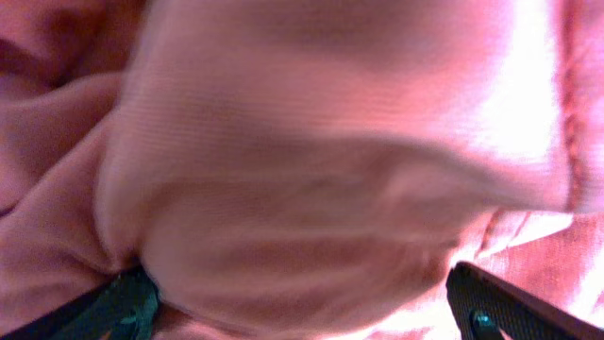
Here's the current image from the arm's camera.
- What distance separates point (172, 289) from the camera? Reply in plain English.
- Its depth is about 9.1 centimeters.
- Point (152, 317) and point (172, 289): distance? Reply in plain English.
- I get 1.1 centimeters.
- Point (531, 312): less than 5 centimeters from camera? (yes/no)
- No.
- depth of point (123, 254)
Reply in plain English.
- Roughly 8.6 centimeters.
